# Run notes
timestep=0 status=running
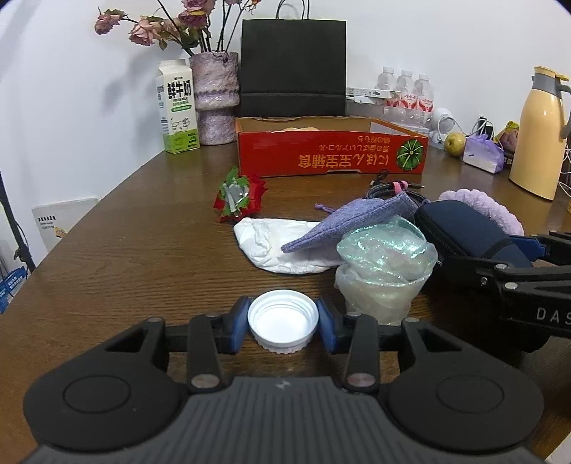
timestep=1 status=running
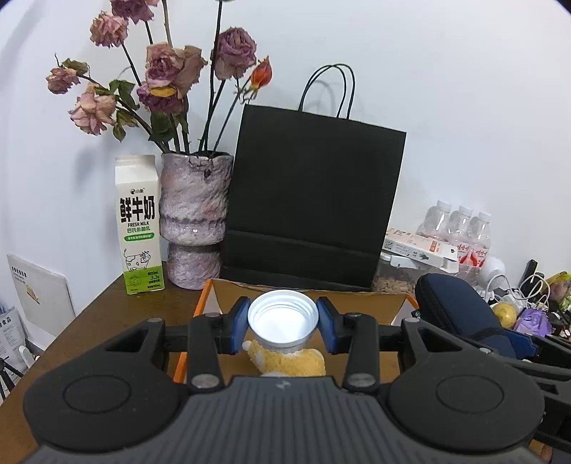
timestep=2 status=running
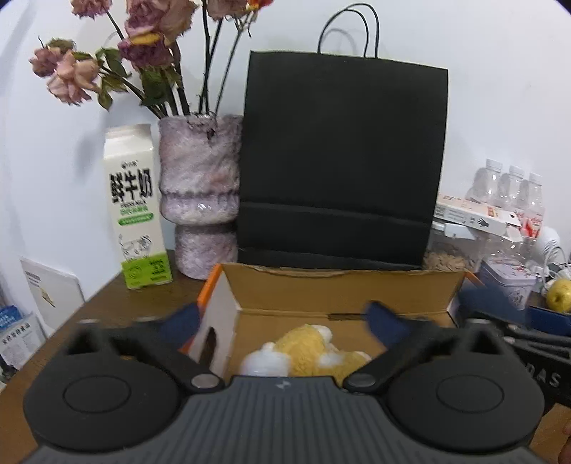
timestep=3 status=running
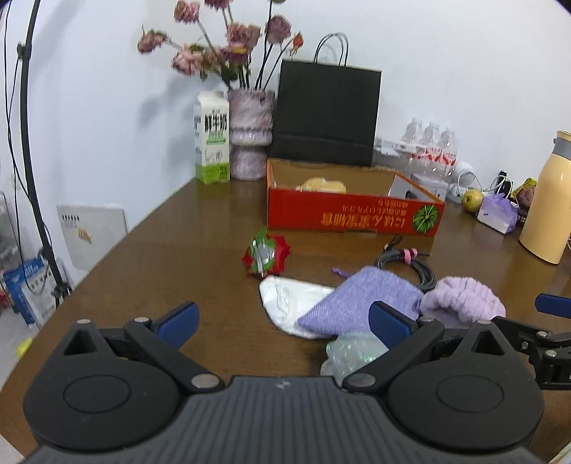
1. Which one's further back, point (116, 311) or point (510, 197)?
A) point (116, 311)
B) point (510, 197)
B) point (510, 197)
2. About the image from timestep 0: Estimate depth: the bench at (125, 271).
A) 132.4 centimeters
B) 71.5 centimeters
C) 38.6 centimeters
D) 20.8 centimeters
D) 20.8 centimeters
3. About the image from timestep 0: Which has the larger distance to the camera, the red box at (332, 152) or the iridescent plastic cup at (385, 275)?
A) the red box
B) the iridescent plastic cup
A) the red box
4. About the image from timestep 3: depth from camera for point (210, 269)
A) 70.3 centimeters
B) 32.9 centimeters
B) 32.9 centimeters
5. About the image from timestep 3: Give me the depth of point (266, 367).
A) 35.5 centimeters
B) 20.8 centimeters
B) 20.8 centimeters
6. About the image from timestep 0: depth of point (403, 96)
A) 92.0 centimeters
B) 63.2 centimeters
B) 63.2 centimeters
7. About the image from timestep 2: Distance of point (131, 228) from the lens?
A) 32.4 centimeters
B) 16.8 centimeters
A) 32.4 centimeters
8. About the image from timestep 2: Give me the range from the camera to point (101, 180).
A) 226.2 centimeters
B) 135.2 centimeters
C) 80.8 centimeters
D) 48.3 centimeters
D) 48.3 centimeters
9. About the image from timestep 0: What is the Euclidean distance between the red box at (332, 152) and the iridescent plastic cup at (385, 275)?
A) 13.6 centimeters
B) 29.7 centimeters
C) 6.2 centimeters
B) 29.7 centimeters
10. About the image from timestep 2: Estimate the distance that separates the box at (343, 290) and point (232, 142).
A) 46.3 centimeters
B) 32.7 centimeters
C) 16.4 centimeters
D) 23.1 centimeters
D) 23.1 centimeters
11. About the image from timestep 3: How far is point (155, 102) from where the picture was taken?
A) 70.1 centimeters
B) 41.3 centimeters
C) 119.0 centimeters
A) 70.1 centimeters
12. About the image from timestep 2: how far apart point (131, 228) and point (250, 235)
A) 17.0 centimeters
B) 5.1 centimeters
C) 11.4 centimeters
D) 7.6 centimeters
A) 17.0 centimeters
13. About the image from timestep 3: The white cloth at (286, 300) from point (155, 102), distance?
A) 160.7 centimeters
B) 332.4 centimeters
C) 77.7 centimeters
C) 77.7 centimeters
